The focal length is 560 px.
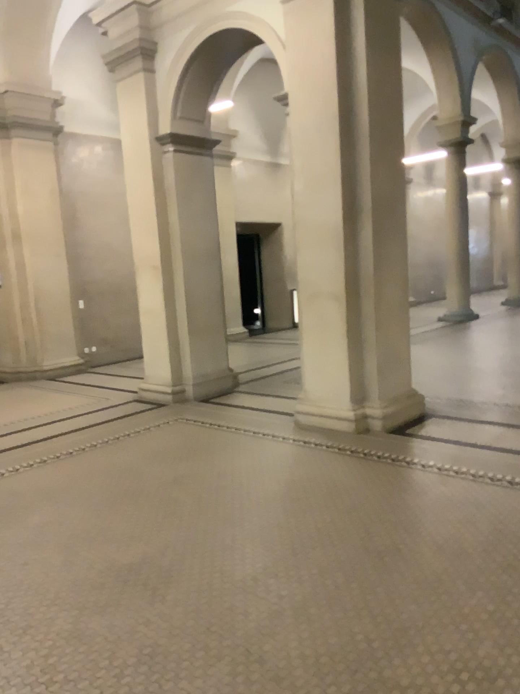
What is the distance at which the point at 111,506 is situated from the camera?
12.6 ft

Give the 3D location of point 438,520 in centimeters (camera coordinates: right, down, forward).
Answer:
(106, 106, 332)

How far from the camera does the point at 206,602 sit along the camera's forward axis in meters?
2.67

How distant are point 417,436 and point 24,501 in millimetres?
3169

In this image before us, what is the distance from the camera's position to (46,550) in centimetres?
329

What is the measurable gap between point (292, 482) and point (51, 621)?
6.30ft

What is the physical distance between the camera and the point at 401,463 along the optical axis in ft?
14.3

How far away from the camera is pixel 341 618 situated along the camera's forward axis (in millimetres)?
2479

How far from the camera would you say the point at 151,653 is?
2.33 metres

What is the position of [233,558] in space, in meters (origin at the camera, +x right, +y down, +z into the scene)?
(-0.14, 1.18, 3.05)

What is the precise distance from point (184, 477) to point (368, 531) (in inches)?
63.1

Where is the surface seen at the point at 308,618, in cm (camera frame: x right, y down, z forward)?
(22, 123, 249)

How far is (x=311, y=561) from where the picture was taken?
2973 mm

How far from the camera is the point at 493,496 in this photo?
11.9 ft

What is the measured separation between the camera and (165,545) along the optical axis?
128 inches
